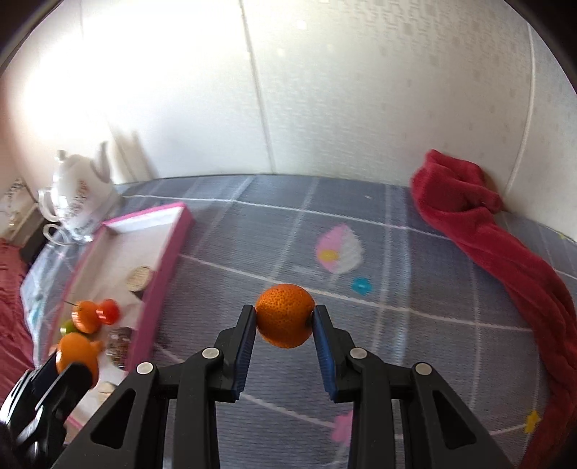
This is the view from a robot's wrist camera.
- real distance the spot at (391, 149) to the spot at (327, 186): 10.7 cm
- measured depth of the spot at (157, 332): 18.7 cm
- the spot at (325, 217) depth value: 25.9 cm
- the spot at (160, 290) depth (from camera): 20.6 cm
